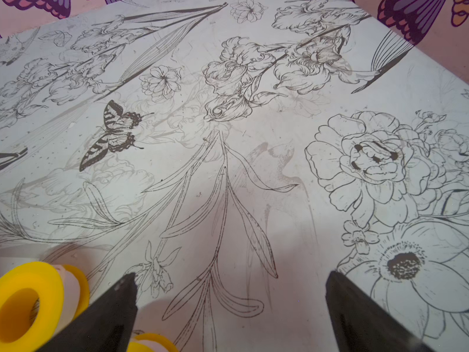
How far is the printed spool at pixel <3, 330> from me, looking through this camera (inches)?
5.0 inches
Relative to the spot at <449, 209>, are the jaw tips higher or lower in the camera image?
lower
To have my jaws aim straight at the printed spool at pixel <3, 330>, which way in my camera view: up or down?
down
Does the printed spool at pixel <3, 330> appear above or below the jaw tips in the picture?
below
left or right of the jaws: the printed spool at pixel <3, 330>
left
